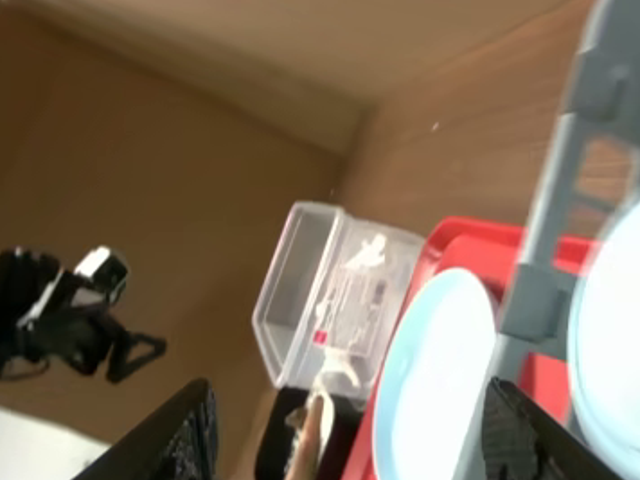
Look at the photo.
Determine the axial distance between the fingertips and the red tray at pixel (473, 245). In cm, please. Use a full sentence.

Depth-wise, along the approach, the red tray at pixel (473, 245) lies in front of the fingers by 36.3 cm.

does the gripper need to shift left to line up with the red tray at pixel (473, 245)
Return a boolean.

False

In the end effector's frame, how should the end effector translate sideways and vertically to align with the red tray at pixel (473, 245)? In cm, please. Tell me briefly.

Shift 10.2 cm right and 17.6 cm down.

